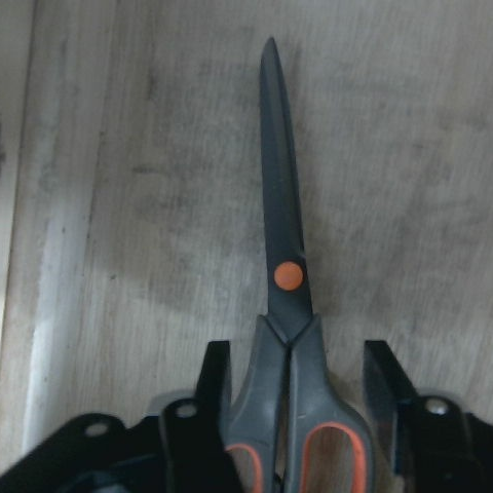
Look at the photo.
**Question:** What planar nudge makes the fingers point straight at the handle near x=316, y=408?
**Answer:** 0.006m right / 0.015m down

